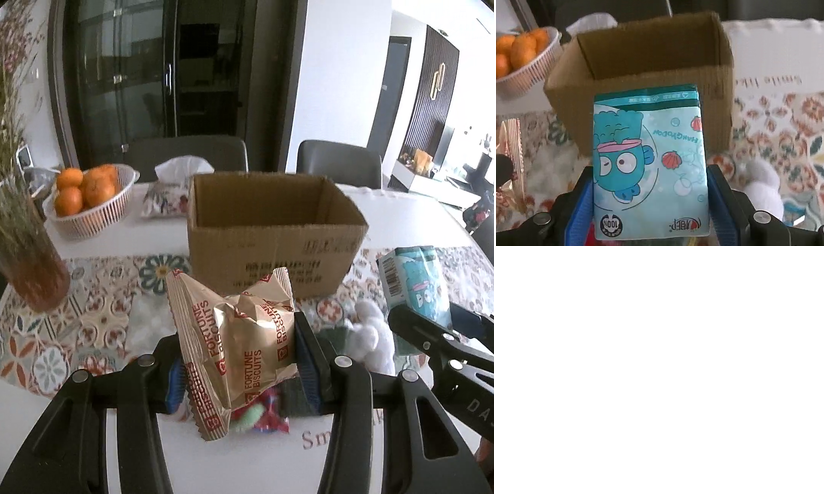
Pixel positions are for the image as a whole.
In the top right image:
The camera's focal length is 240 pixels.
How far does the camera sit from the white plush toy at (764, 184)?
25.3 centimeters

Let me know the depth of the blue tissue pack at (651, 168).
10.1 centimeters

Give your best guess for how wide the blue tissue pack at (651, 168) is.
4.9 centimeters

